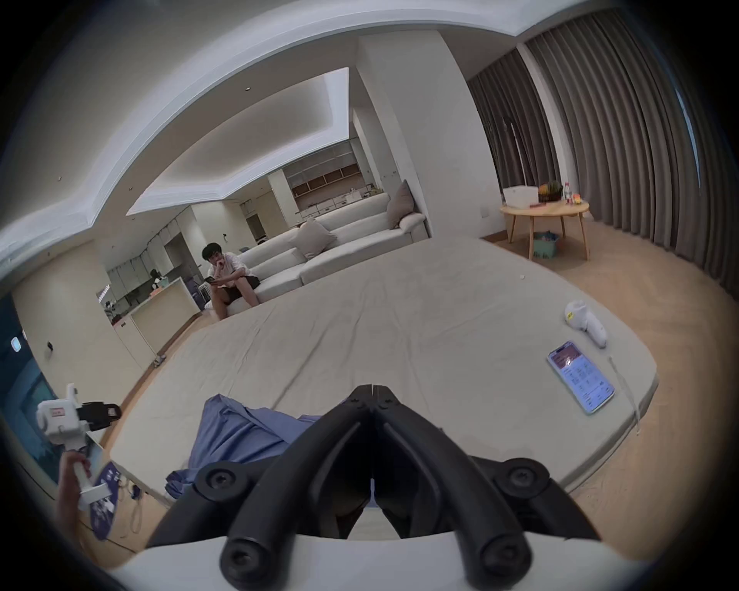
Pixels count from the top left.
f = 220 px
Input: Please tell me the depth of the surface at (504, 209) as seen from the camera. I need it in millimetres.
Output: Somewhere near 1478 millimetres.
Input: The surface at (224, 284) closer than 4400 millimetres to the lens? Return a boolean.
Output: True
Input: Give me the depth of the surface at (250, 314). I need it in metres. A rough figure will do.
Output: That's 1.14 metres.
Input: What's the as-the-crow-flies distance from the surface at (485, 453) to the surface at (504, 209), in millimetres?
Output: Around 1811 millimetres, point to point.
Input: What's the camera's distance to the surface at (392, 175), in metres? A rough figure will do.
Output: It's roughly 3.43 metres from the lens.
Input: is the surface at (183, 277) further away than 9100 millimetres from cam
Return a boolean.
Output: False
